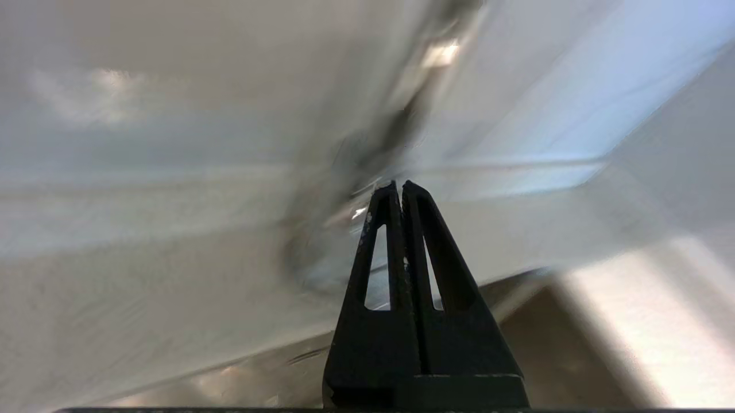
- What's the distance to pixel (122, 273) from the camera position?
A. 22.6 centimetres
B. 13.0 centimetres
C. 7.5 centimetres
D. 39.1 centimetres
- A.
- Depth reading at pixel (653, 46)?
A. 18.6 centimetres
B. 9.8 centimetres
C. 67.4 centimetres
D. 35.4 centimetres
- D.
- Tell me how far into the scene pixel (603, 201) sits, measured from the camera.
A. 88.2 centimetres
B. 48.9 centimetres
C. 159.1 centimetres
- B.
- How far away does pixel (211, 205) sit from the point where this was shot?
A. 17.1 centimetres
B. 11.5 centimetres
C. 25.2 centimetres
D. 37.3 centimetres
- C.
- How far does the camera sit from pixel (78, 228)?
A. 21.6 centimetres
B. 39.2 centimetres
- A.
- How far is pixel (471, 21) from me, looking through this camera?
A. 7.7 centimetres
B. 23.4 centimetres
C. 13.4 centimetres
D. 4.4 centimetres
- B.
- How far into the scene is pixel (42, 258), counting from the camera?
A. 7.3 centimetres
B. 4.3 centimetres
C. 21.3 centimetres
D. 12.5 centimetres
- C.
